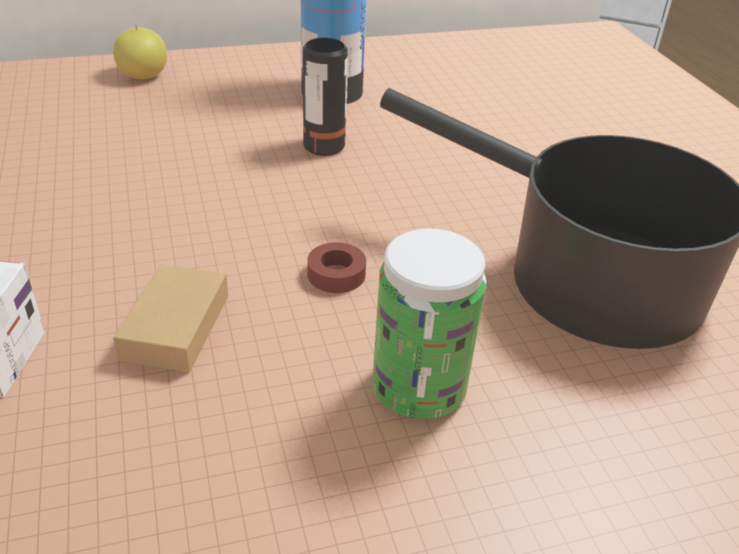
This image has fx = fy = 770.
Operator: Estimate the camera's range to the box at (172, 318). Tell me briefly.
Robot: Relative to the camera, the box at (172, 318) sits at a depth of 676 millimeters.
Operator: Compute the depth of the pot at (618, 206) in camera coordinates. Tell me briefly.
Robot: From where the picture was taken, the pot at (618, 206) is about 841 millimeters away.
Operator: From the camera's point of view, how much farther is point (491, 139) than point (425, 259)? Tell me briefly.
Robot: From the viewpoint, point (491, 139) is farther than point (425, 259) by approximately 187 millimeters.
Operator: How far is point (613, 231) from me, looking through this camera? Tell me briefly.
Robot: The range from the camera to point (613, 231) is 856 millimeters.
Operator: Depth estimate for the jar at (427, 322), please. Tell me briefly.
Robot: In this image, the depth of the jar at (427, 322) is roughly 564 millimeters.
